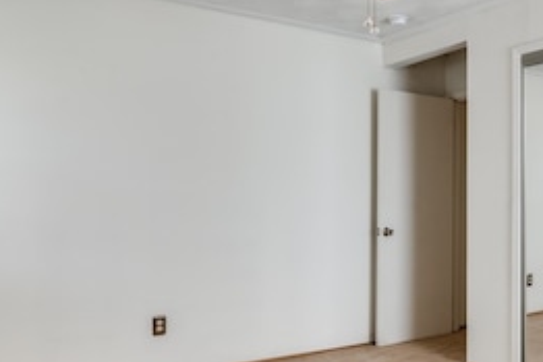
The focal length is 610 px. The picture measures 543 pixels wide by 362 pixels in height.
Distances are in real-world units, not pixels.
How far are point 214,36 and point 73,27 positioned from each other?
2.80ft

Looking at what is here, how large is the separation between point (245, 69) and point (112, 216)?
133 centimetres

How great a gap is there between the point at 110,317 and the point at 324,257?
1540 mm

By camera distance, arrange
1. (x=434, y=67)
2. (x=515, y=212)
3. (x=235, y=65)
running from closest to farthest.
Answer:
(x=515, y=212), (x=235, y=65), (x=434, y=67)

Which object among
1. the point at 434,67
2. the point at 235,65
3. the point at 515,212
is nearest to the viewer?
the point at 515,212

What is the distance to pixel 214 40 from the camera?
4.39 m

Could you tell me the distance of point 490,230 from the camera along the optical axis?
12.8ft

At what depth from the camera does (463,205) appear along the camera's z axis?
5156 mm

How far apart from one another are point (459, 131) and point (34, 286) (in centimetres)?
338

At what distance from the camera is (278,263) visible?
456cm

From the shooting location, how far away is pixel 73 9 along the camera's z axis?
4005mm

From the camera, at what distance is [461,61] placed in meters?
5.17

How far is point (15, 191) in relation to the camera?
385cm

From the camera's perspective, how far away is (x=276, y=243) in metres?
4.55

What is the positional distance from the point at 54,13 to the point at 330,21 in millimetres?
1751

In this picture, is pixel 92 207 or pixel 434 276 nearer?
pixel 92 207

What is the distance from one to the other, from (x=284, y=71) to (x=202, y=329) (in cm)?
191

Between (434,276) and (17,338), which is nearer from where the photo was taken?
(17,338)

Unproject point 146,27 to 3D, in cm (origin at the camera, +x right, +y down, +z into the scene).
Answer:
(-74, -95, 419)

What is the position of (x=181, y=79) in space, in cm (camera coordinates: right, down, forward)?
(-54, -65, 428)

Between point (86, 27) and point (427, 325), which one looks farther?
point (427, 325)

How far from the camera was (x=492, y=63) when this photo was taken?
389 cm

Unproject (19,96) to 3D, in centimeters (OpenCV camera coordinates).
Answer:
(-135, -46, 387)
